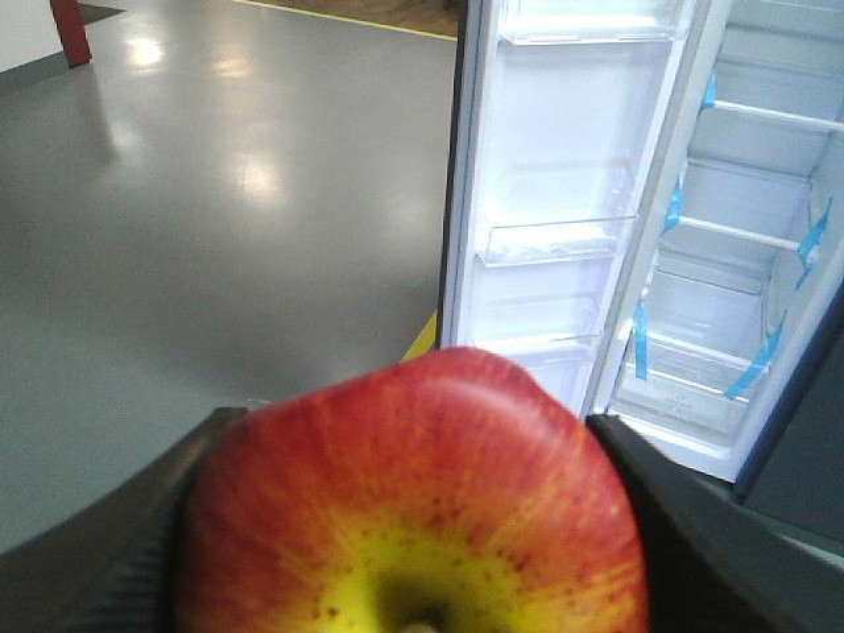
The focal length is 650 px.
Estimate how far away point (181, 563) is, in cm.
8.6
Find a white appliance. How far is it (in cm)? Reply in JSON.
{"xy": [642, 249], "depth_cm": 127.7}
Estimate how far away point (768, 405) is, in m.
1.405
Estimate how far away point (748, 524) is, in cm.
8.4
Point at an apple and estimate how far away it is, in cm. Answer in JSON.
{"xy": [426, 495], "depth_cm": 8.2}
